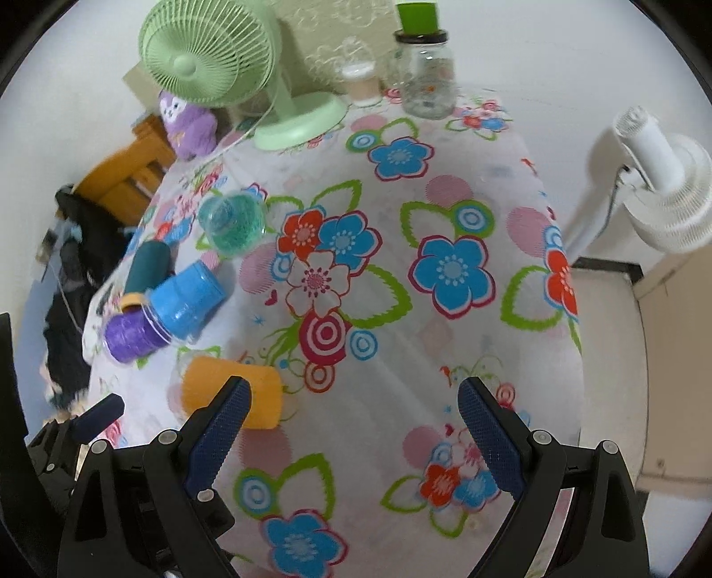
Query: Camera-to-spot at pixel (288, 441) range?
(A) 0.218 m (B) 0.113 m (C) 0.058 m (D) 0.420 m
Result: (A) 0.218 m
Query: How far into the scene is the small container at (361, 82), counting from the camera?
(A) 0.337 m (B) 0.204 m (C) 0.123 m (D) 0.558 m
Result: (A) 0.337 m
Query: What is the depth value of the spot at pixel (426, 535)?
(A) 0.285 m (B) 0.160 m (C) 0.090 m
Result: (B) 0.160 m
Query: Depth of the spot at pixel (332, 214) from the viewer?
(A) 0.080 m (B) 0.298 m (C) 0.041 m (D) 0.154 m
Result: (B) 0.298 m
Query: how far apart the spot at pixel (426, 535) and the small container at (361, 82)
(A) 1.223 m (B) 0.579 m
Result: (B) 0.579 m
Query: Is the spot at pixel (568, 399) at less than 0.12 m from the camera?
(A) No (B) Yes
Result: (A) No
